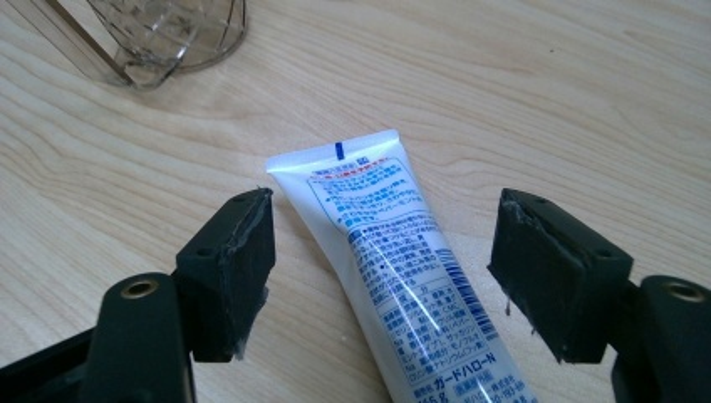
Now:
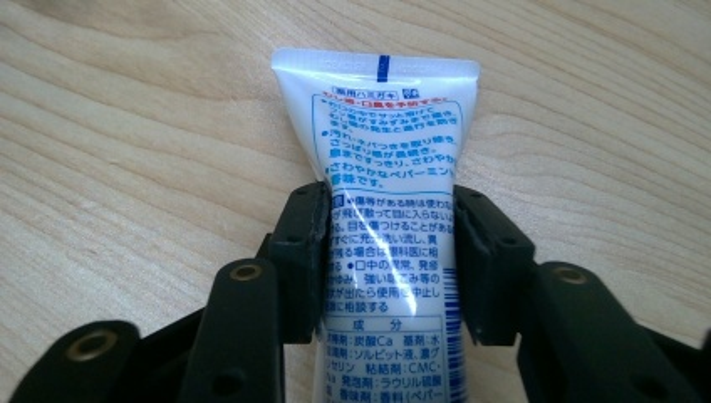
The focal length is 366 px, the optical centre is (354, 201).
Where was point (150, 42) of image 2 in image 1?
[220, 121]
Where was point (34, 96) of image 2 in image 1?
[138, 158]
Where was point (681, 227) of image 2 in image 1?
[609, 231]
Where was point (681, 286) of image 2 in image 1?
hidden
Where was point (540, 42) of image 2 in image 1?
[490, 113]
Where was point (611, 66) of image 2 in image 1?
[541, 127]
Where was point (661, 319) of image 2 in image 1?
hidden
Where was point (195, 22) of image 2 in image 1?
[252, 108]
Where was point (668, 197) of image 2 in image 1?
[595, 210]
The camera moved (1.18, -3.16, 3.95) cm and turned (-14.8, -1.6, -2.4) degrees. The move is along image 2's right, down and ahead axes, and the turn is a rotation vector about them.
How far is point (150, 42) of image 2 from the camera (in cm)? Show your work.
Same point in image 1: (220, 121)
Lens distortion: small
With the camera's turn undone = (220, 121) rotated by (14.8, 1.6, 2.4) degrees = (225, 9)
Parallax in x = 225 - 150 = 75 px
Pixels from centre = 225 - 354 = -129 px
Depth = (focal length × move right - pixels from centre × move ahead) / parallax = (366 × 1.18 - (-129) × 3.95) / 75 = (431.88 - (-509.55)) / 75 = 941.43 / 75 = 12.6 cm
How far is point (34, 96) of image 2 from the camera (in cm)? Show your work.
Same point in image 1: (138, 158)
Lens distortion: small
With the camera's turn undone = (138, 158) rotated by (14.8, 1.6, 2.4) degrees = (141, 49)
Parallax in x = 141 - 34 = 107 px
Pixels from centre = 141 - 354 = -213 px
Depth = (focal length × move right - pixels from centre × move ahead) / parallax = (366 × 1.18 - (-213) × 3.95) / 107 = (431.88 - (-841.35)) / 107 = 1273.23 / 107 = 11.9 cm
